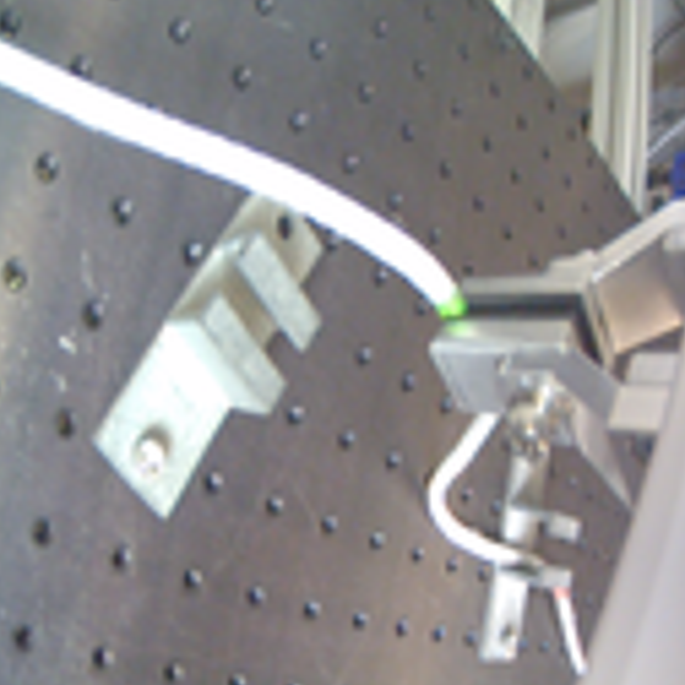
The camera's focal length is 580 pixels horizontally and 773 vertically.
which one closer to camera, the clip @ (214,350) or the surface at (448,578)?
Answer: clip @ (214,350)
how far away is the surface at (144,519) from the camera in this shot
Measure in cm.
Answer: 16.5
